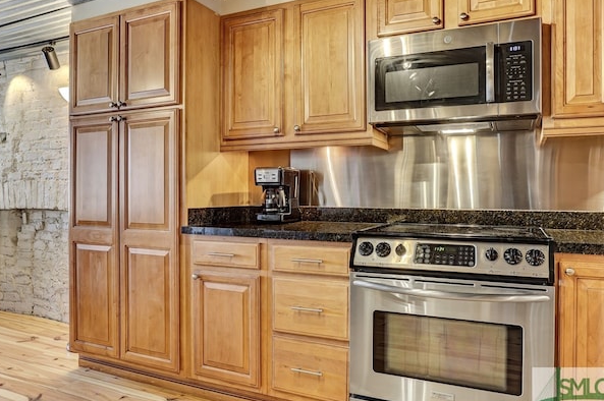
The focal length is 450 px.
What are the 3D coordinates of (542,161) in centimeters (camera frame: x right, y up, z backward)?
(131, 21, -239)

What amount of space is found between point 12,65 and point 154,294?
3.22 meters

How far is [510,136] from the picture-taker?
96.8 inches

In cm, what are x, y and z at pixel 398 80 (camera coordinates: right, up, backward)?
(50, 62, -227)

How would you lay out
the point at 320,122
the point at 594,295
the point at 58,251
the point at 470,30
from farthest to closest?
1. the point at 58,251
2. the point at 320,122
3. the point at 470,30
4. the point at 594,295

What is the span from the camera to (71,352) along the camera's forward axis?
320 centimetres

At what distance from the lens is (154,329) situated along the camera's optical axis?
2683mm

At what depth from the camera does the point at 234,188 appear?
9.80 ft

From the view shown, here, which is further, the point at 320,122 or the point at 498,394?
the point at 320,122

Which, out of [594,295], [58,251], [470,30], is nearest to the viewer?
[594,295]

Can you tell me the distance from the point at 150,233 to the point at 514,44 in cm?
221

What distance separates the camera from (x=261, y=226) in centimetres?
255

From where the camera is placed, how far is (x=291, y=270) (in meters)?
2.26

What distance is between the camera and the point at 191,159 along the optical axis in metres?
2.62

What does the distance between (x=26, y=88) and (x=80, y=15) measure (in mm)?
1762

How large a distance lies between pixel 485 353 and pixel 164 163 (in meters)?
1.95

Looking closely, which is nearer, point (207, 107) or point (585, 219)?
point (585, 219)

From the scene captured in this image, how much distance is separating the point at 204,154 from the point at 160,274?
76cm

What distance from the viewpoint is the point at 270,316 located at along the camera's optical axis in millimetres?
2333

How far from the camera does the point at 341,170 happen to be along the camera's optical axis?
288 cm

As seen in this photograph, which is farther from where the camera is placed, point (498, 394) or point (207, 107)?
point (207, 107)

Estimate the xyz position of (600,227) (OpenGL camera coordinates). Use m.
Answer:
(1.53, -0.14, -2.26)

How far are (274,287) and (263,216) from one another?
0.55 m
